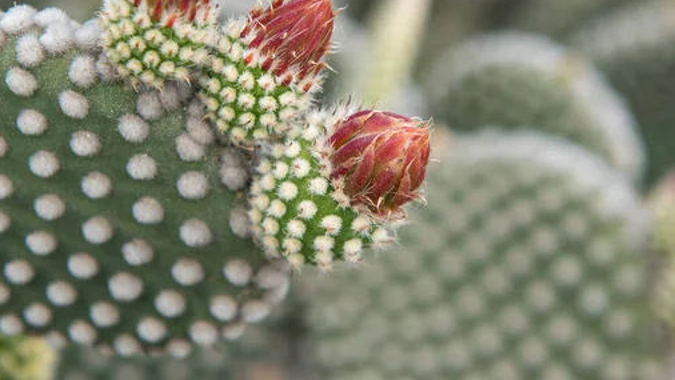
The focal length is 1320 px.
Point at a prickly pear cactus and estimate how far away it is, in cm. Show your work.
Position in the image: (531, 94)
Endpoints: (432, 64), (635, 128)
Apparent size = sqrt((635 - 432)^2 + (128 - 64)^2) = 213 px
Physical size: about 7.1 cm
Depth = focal length * physical size / apparent size = 1320 * 7.1 / 213 = 44.0 cm
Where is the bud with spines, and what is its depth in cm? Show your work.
Position in the image: (338, 186)
Endpoints: (258, 239), (428, 124)
Apparent size = sqrt((428 - 258)^2 + (239 - 124)^2) = 205 px
Physical size: about 3.6 cm
Depth = focal length * physical size / apparent size = 1320 * 3.6 / 205 = 23.2 cm
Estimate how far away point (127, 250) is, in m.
0.25
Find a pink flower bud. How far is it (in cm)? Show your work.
Position in the image: (380, 159)
Endpoints: (367, 111), (392, 212)
Apparent size = sqrt((392 - 367)^2 + (212 - 111)^2) = 104 px
Physical size: about 1.8 cm
Depth = focal length * physical size / apparent size = 1320 * 1.8 / 104 = 22.8 cm
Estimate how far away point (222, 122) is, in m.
0.24
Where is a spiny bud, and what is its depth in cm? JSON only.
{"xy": [160, 12], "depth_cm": 22.7}
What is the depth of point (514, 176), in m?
0.38
